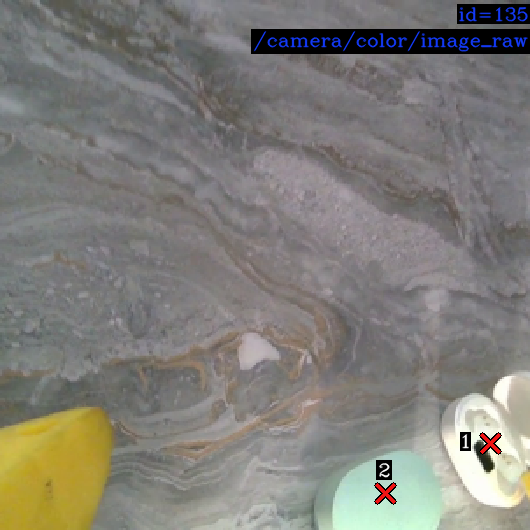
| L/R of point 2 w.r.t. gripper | Right |
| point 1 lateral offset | Right 3.7 inches |
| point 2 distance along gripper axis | 2.3 inches |
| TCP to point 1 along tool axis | 4.2 inches |
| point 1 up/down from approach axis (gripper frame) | Down 4.7 inches |
